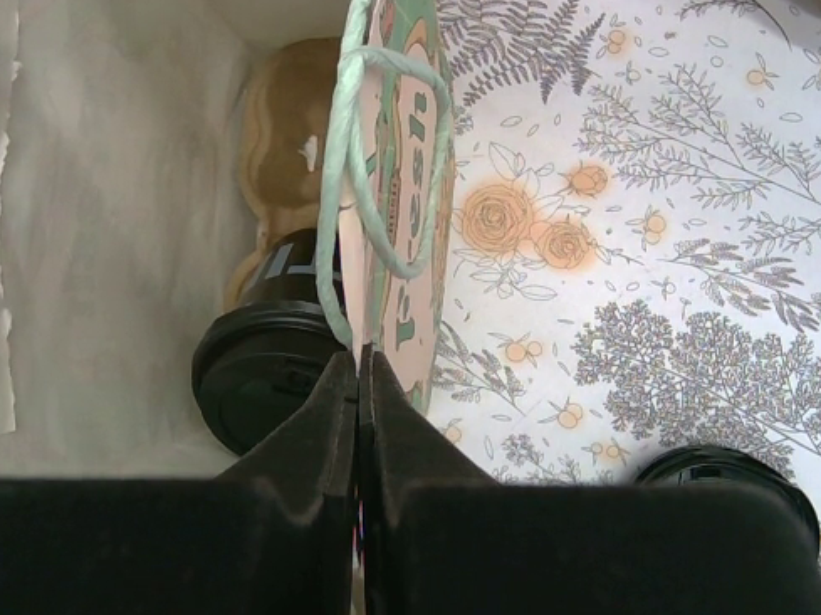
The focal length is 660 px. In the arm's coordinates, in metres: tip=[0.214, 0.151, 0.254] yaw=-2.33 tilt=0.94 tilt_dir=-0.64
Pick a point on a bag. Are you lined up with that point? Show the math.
Bag: pixel (51, 222)
Where the gripper would land if lowered vertically: (432, 335)
Offset right in the picture: about -0.113 m
Offset up in the picture: about 0.042 m
Picture right, in the arm's axes = (cos(yaw), sin(yaw)) = (cos(-2.33), sin(-2.33)) = (-0.688, -0.725)
Picture up, in the arm's axes = (-sin(yaw), cos(yaw)) = (0.725, -0.688)
Move = offset right * picture right + offset up * picture up = -0.113 * (-0.688, -0.725) + 0.042 * (0.725, -0.688) = (0.108, 0.053) m
Goal = tip + move = (0.214, 0.151) + (0.108, 0.053) = (0.322, 0.204) m
Distance to move = sqrt(0.108^2 + 0.053^2) = 0.120 m
Lined up (within 0.02 m)? 0.120 >= 0.02, so no
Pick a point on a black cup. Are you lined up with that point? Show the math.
Black cup: pixel (262, 355)
Where the gripper would land if lowered vertically: (432, 335)
Offset right in the picture: about -0.056 m
Offset up in the picture: about -0.003 m
Picture right, in the arm's axes = (cos(yaw), sin(yaw)) = (cos(-2.33), sin(-2.33)) = (-0.688, -0.725)
Picture up, in the arm's axes = (-sin(yaw), cos(yaw)) = (0.725, -0.688)
Move = offset right * picture right + offset up * picture up = -0.056 * (-0.688, -0.725) + (-0.003) * (0.725, -0.688) = (0.036, 0.043) m
Goal = tip + move = (0.214, 0.151) + (0.036, 0.043) = (0.250, 0.194) m
Distance to move = sqrt(0.036^2 + 0.043^2) = 0.056 m
Lined up (within 0.02 m)? 0.056 >= 0.02, so no
